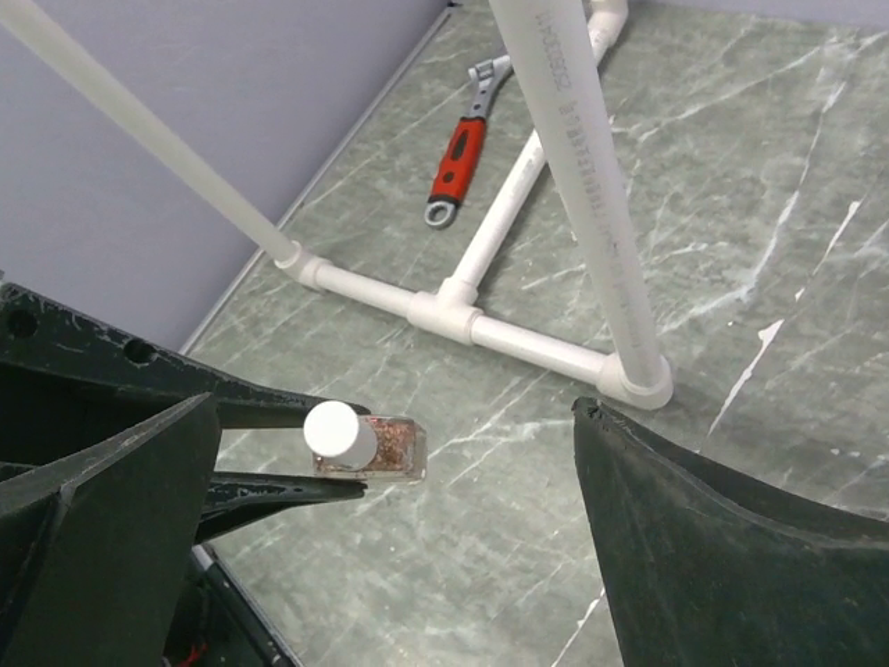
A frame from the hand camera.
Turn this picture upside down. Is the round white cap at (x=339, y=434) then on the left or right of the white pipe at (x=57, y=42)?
left
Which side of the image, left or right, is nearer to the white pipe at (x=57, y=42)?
left
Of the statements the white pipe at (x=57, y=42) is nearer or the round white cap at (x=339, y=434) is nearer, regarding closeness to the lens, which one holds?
the round white cap is nearer
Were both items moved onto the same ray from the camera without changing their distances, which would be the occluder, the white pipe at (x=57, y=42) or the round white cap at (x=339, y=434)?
the round white cap
